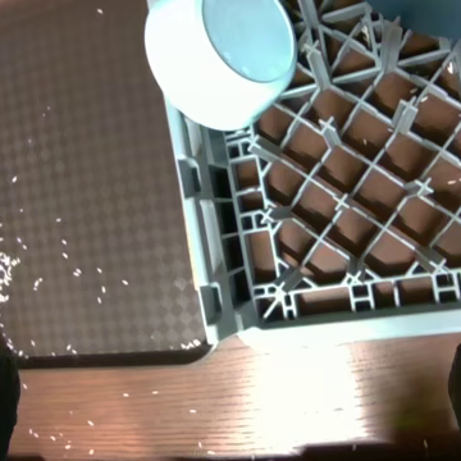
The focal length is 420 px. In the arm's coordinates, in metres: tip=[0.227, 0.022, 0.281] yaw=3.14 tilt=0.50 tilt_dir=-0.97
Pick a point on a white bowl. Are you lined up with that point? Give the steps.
White bowl: at (220, 42)
Spot straight below the gripper: (333, 260)
Gap right in the picture ~ -0.068 m
Gap up in the picture ~ 0.155 m
Picture right, in the arm's axes = (cos(yaw), sin(yaw)) = (cos(3.14), sin(3.14)) = (-1.000, 0.002)
Picture up, in the arm's axes = (-sin(yaw), cos(yaw)) = (-0.002, -1.000)
Move = gap right * picture right + gap up * picture up = -0.068 * (-1.000, 0.002) + 0.155 * (-0.002, -1.000) = (0.068, -0.155) m
New position = tip + move = (0.227, 0.022) + (0.068, -0.155) = (0.295, -0.133) m
Length of the move = sqrt(0.068**2 + (-0.155)**2) = 0.169 m
Lined up (within 0.02 m)? 0.169 >= 0.02, so no
